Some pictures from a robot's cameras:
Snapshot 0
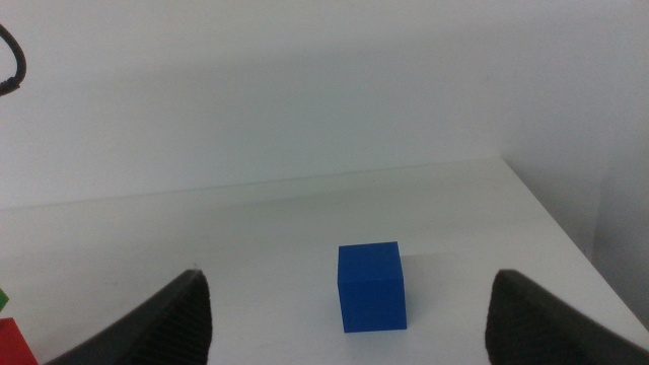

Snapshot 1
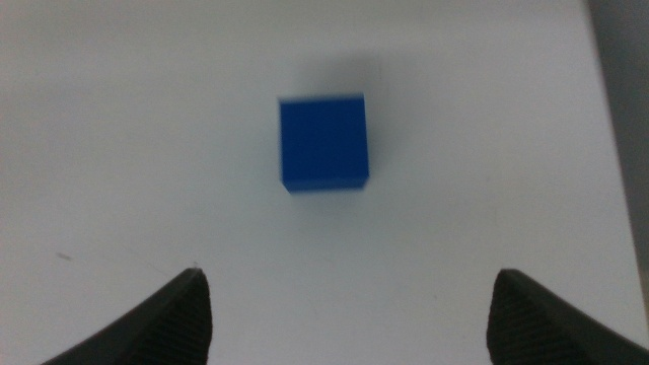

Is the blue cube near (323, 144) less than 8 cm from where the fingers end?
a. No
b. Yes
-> a
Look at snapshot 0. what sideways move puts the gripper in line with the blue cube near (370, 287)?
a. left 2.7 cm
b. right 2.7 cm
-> b
